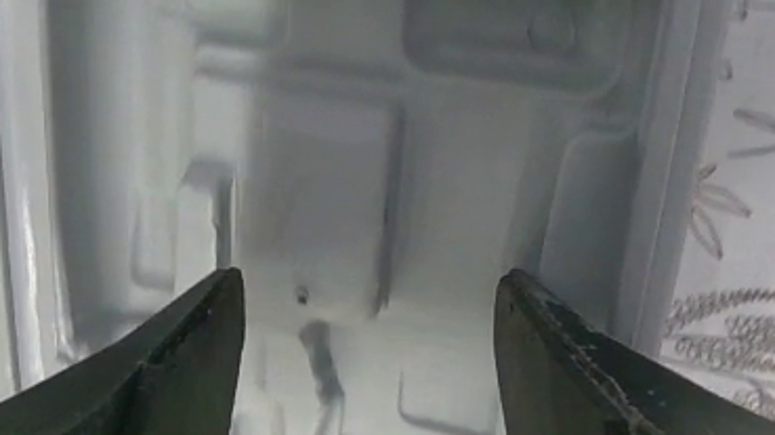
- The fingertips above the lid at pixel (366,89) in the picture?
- no
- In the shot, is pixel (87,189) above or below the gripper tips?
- above
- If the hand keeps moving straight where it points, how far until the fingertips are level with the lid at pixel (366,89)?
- about 1.1 inches
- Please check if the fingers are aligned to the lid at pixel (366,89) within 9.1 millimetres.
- no
